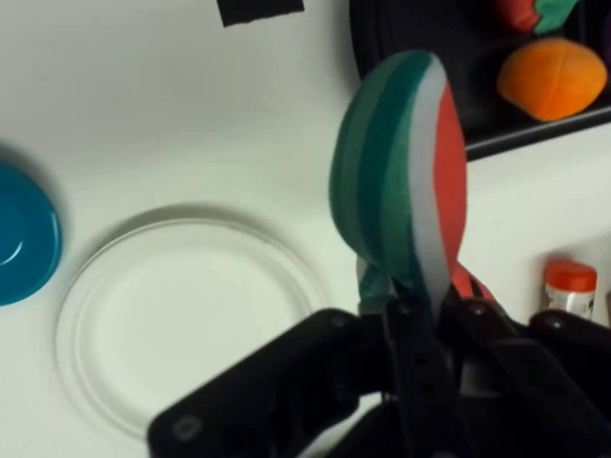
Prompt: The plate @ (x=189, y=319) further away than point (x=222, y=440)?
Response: Yes.

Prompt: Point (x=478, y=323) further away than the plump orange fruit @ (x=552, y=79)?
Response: No.

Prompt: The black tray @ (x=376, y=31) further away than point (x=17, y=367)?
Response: No.

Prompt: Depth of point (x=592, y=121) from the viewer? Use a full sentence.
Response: Point (x=592, y=121) appears at a camera distance of 11.7 in.

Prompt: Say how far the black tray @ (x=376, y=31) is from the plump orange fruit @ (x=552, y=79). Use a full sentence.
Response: The distance of the black tray @ (x=376, y=31) from the plump orange fruit @ (x=552, y=79) is about 4.2 in.

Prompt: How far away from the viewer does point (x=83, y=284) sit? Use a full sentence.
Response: In camera coordinates, point (x=83, y=284) has a depth of 11.8 in.

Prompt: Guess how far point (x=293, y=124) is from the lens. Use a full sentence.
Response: From the viewpoint of this photo, point (x=293, y=124) is 11.9 in away.

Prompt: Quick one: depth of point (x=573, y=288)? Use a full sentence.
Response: From the lens, point (x=573, y=288) is about 12.9 in away.

